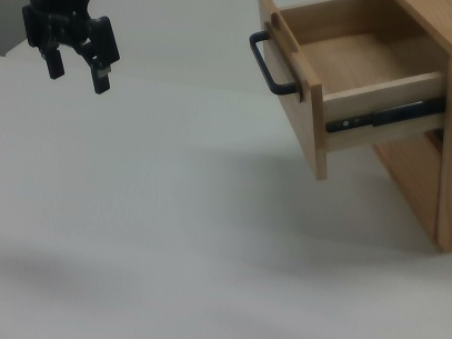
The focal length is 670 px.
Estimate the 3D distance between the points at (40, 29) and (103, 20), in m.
0.131
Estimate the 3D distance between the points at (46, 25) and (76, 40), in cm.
5.0
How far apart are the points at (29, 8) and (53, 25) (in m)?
0.054
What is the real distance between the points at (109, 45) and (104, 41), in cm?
1.2
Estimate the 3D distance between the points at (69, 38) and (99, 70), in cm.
5.5
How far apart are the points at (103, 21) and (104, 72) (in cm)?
7.3
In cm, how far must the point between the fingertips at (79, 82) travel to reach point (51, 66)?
4.8
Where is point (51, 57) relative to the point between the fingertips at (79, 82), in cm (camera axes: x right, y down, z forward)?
-3.9, -3.5, 0.7
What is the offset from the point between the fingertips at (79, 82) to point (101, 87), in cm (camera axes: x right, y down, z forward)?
3.7, 0.8, -4.0
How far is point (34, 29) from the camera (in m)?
0.911
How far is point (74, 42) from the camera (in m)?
0.852
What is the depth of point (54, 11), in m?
0.827
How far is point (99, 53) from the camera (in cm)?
83.9
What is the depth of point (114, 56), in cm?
85.5
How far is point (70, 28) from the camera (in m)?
0.854
